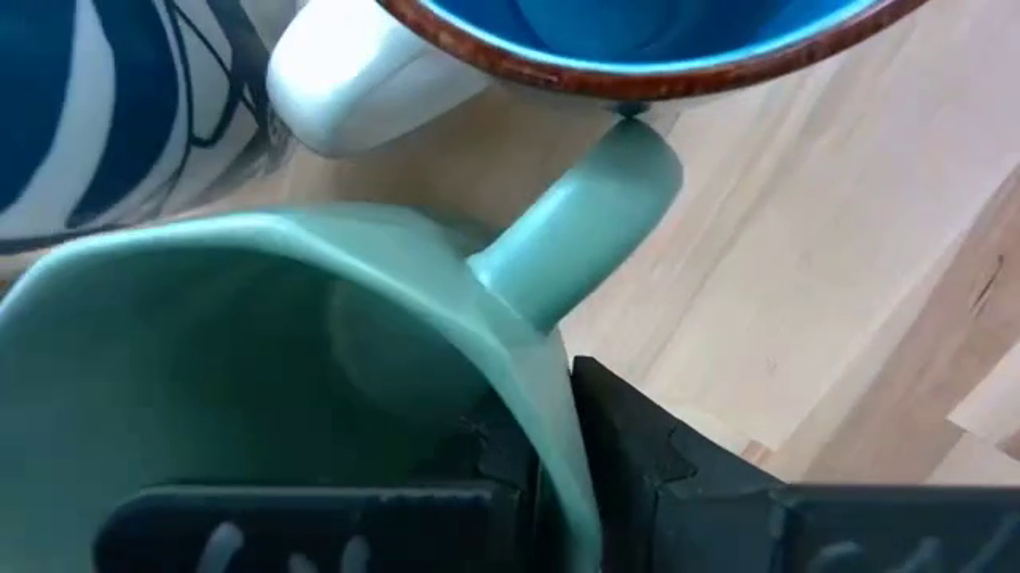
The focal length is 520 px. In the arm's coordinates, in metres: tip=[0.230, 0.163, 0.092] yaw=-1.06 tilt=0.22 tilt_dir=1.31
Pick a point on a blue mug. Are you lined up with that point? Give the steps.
Blue mug: at (144, 129)
Where the gripper would land: (579, 289)
Error right in the image ≈ -0.073 m
Error up in the image ≈ 0.051 m
Image right, in the arm's axes = (cos(yaw), sin(yaw)) = (cos(-1.06), sin(-1.06)) = (0.489, -0.872)
Image up, in the arm's axes = (-sin(yaw), cos(yaw)) = (0.872, 0.489)
Move = error right × image right + error up × image up = -0.073 × (0.489, -0.872) + 0.051 × (0.872, 0.489) = (0.009, 0.089) m
New position = tip + move = (0.230, 0.163) + (0.009, 0.089) = (0.239, 0.252) m
Distance to move = √(0.009² + 0.089²) = 0.089 m
Lined up (within 0.02 m)? 0.089 ≥ 0.02, so no
